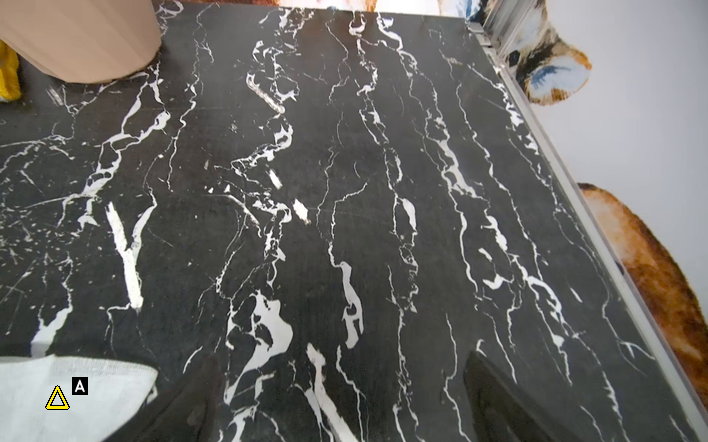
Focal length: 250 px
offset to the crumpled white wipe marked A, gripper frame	left by 0.149 m, down by 0.045 m, forward by 0.013 m
